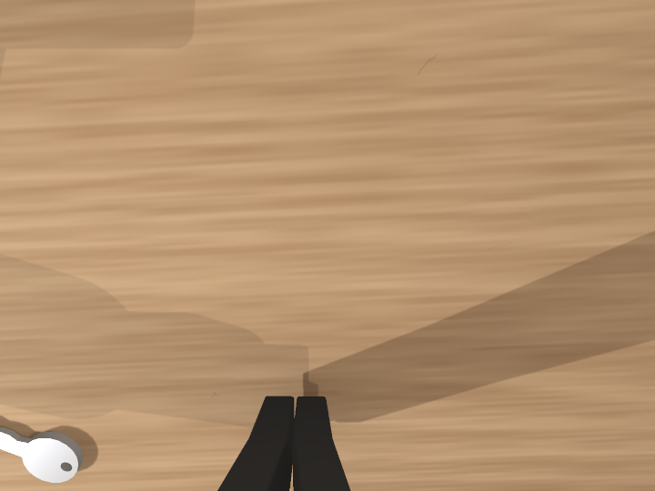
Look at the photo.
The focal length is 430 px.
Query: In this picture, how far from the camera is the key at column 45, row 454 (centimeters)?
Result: 14.9 cm.
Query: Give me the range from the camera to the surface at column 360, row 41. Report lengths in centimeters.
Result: 11.2 cm.
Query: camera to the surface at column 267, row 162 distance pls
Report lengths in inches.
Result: 4.8 in.
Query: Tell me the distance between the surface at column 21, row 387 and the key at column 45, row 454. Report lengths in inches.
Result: 1.0 in.
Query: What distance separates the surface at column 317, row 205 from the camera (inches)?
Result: 4.9 in.
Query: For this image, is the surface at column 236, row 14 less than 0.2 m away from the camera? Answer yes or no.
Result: Yes.
